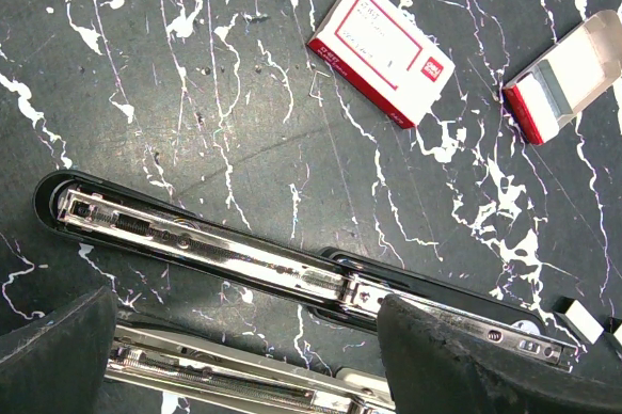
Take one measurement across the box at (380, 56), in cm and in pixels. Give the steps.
Real size ≈ 4.1 cm
Endpoints: (355, 86), (411, 22)
Apparent size = √((411 - 355)² + (86 - 22)²) = 85 px
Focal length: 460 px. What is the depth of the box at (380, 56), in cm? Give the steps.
Distance from the camera = focal length × real size / apparent size = 460 × 4.1 / 85 = 22.2 cm
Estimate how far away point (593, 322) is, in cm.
28.5
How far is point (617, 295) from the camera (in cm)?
29.7
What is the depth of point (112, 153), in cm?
20.8
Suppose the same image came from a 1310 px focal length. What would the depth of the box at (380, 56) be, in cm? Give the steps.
Distance from the camera = focal length × real size / apparent size = 1310 × 4.1 / 85 = 63.2 cm
